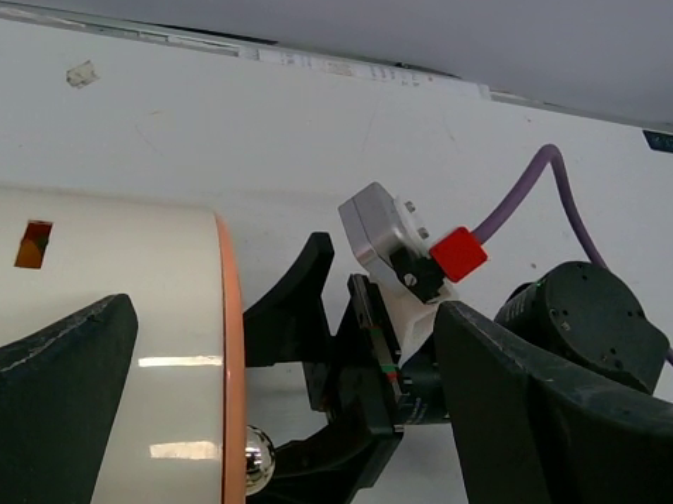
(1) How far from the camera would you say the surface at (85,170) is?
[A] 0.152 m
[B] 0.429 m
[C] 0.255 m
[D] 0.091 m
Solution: [B] 0.429 m
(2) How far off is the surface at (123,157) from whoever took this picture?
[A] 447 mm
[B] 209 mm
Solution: [A] 447 mm
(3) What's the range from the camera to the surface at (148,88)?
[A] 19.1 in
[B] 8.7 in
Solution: [A] 19.1 in
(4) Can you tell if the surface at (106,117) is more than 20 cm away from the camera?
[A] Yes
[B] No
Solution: [A] Yes
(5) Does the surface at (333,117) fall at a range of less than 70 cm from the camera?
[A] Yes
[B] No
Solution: [A] Yes
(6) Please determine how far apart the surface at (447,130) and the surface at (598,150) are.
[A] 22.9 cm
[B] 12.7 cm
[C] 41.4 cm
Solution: [A] 22.9 cm
